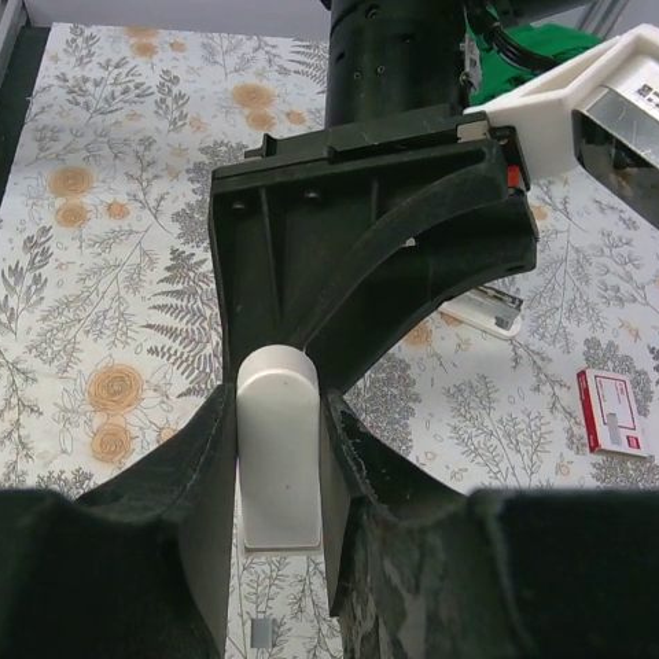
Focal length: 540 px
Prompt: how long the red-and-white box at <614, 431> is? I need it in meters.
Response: 0.064

